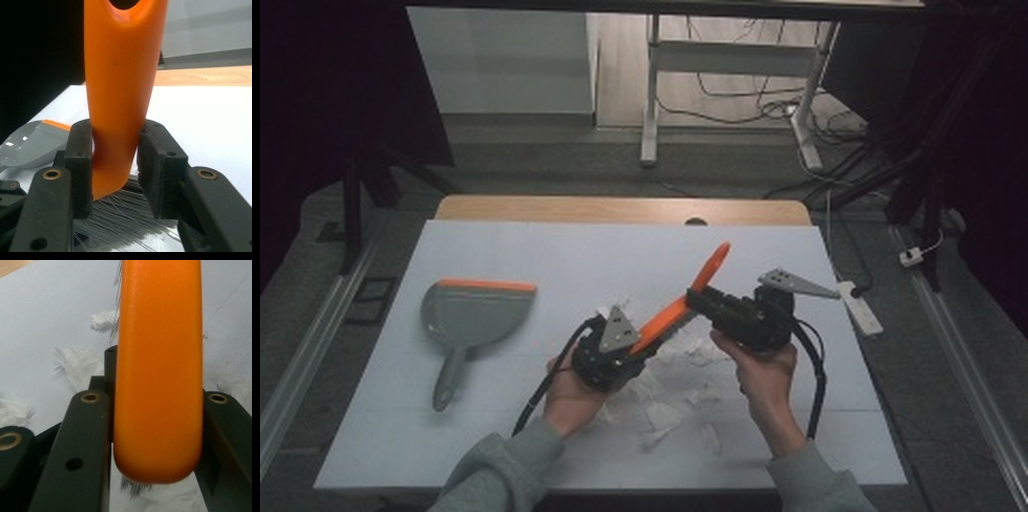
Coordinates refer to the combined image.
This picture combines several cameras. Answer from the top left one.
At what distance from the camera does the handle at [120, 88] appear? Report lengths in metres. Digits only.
0.08
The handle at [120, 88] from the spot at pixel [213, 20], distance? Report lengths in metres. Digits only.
1.78
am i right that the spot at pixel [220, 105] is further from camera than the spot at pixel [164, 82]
No
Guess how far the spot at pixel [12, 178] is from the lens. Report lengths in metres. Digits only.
0.40
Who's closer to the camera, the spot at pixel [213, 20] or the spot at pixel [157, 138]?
spot at pixel [157, 138]
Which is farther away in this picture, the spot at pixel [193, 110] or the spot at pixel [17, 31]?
spot at pixel [17, 31]
